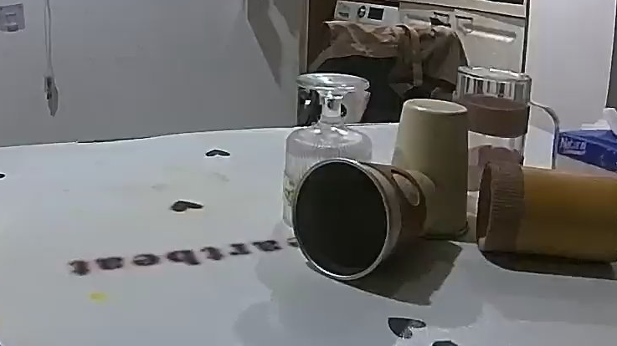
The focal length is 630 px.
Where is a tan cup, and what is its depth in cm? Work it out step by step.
Location: (353, 215)
Opposite edges: (293, 205), (419, 235)
Size in the image = sqrt((419 - 293)^2 + (235 - 205)^2) = 130 px
Actual size ≈ 9.5 cm
Depth = focal length * actual size / size in the image = 630 * 9.5 / 130 = 46.0 cm
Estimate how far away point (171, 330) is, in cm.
37.1
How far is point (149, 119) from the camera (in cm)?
140.4
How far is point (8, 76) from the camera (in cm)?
128.8
